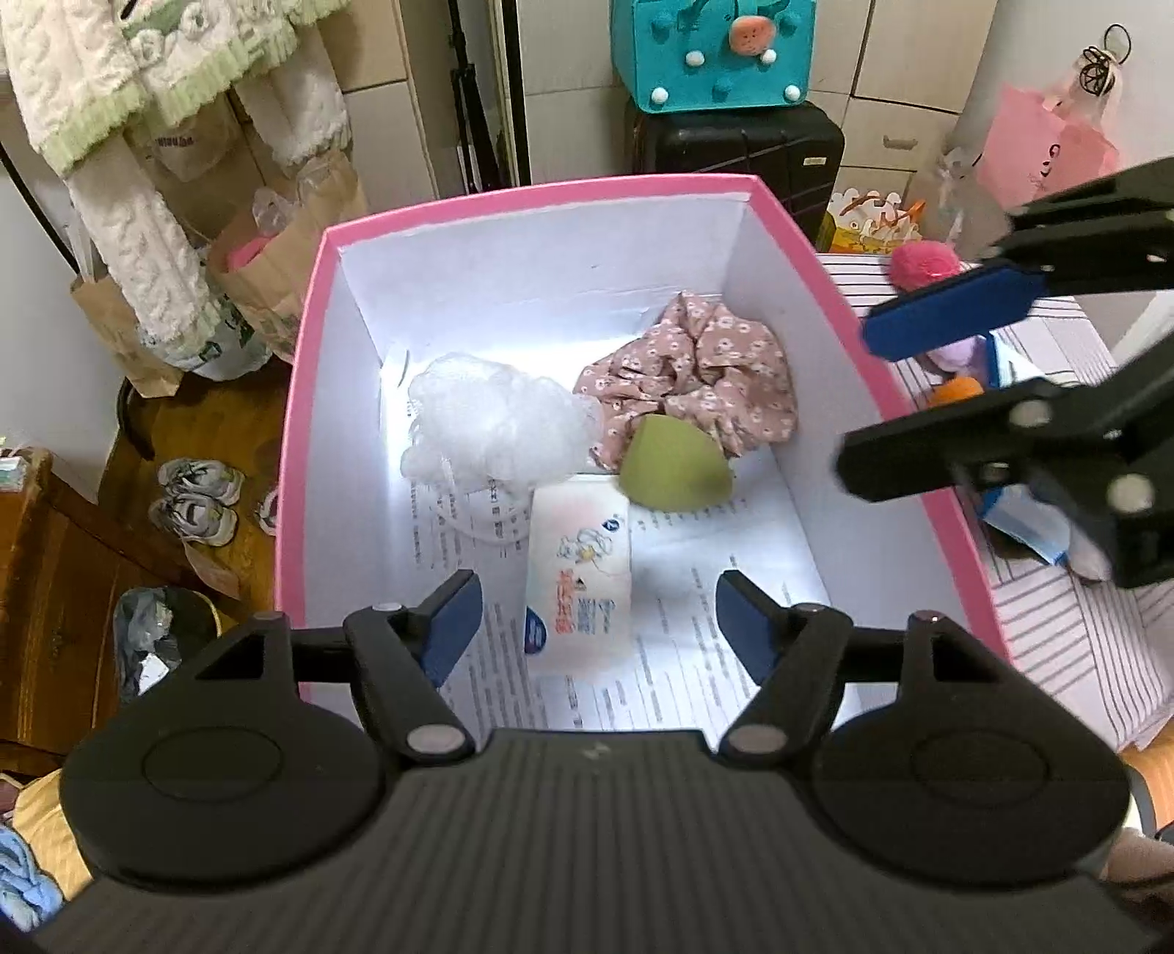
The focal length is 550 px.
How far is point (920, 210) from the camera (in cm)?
102.6
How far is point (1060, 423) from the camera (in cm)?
6.7
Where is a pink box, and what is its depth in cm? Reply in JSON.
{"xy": [312, 353], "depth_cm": 18.4}
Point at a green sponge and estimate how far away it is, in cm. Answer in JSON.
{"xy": [676, 467], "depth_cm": 22.6}
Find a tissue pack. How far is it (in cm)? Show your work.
Location: (580, 573)
Edges: (529, 574), (631, 576)
Apparent size = √((631 - 529)² + (576 - 574)²) = 102 px
Actual size ≈ 4.3 cm
Distance = focal length × actual size / apparent size = 550 × 4.3 / 102 = 23.2 cm
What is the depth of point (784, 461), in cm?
26.3
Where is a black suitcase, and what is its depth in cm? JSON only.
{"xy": [742, 155], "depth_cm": 74.2}
